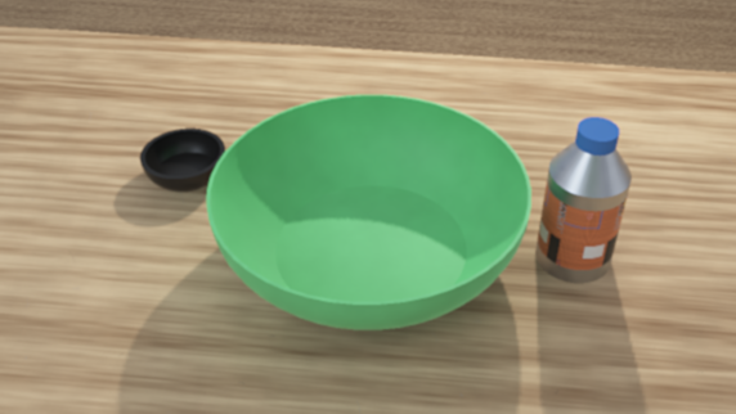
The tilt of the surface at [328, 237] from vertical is 90 deg.
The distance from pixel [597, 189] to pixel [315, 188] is 25.0 centimetres.
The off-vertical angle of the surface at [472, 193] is 46 deg.
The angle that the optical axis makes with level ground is 41 deg.
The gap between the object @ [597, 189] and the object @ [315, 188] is 1.2 centimetres.
